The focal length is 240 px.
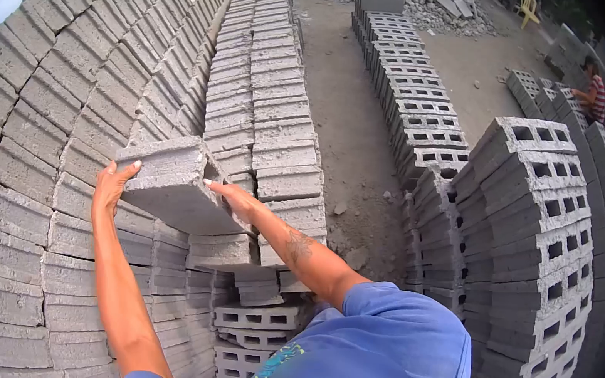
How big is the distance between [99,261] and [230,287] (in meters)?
1.054

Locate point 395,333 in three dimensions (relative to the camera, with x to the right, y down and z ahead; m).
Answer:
(0.095, 0.140, 0.189)

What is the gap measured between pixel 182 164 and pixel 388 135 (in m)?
1.547

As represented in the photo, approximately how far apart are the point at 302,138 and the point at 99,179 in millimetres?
634

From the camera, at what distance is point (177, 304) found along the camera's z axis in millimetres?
760

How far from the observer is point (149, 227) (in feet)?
2.264

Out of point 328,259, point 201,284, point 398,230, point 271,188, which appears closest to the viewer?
point 328,259

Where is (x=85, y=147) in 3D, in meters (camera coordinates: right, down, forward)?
(-0.564, -0.121, 0.420)

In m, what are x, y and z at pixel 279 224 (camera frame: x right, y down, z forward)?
(-0.046, 0.071, 0.462)

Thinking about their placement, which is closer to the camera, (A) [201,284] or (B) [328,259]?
(B) [328,259]

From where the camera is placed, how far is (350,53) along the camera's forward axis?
1.952 m

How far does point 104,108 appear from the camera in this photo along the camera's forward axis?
1.572 feet

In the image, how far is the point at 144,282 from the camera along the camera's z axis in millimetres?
630

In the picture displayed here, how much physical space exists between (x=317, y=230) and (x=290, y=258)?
263mm

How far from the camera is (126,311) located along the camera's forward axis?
0.774 ft

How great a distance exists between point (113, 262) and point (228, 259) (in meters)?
0.438

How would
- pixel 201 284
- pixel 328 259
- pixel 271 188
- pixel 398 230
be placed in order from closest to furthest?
pixel 328 259, pixel 271 188, pixel 201 284, pixel 398 230

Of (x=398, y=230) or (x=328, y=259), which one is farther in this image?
(x=398, y=230)

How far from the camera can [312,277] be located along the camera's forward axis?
1.359ft

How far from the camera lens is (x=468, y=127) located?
1.653 metres

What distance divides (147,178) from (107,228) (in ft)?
0.382

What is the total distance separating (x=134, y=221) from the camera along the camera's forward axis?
0.624 m
